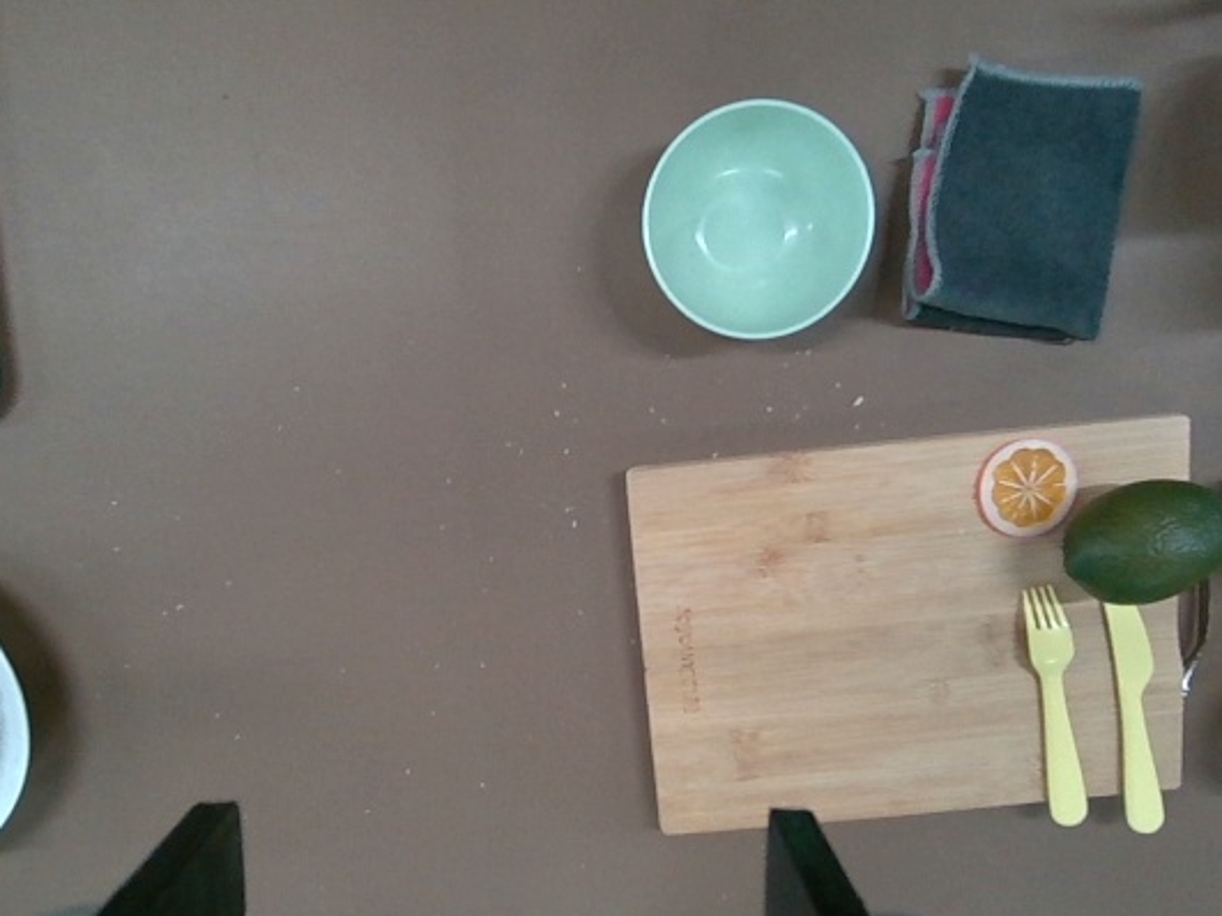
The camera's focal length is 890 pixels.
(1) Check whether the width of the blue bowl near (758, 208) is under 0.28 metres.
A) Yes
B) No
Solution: A)
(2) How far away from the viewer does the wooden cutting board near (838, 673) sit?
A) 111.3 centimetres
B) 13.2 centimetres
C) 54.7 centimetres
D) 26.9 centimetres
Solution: C)
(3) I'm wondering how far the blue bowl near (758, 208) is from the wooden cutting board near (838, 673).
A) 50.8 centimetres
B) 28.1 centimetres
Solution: B)
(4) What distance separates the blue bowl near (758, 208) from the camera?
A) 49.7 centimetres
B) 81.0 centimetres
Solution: A)
